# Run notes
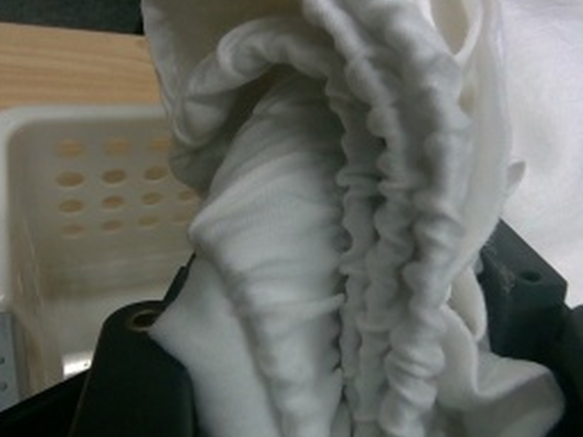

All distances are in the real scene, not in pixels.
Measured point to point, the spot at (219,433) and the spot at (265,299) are 2 centimeters apart.
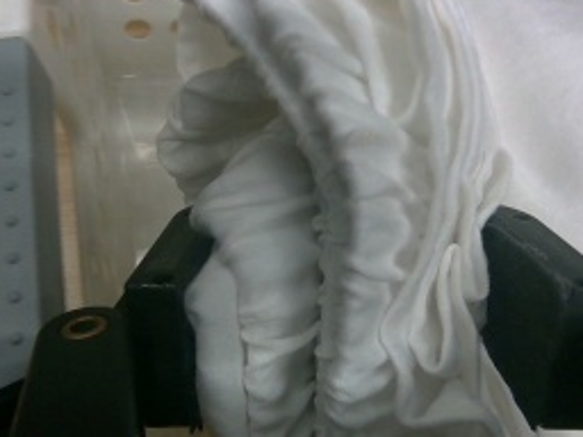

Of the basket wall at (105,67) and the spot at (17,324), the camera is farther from the basket wall at (105,67).
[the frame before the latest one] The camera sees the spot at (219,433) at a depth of 7 centimeters.
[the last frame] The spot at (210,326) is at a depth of 7 centimeters.
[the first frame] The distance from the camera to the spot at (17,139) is 15 centimeters.
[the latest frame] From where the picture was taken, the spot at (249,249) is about 7 centimeters away.
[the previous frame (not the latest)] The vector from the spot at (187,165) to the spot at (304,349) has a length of 4 centimeters.
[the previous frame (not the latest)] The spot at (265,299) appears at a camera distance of 7 centimeters.
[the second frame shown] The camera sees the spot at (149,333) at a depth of 7 centimeters.
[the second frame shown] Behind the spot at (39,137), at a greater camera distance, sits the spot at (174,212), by 8 centimeters.
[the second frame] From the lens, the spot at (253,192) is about 8 centimeters away.
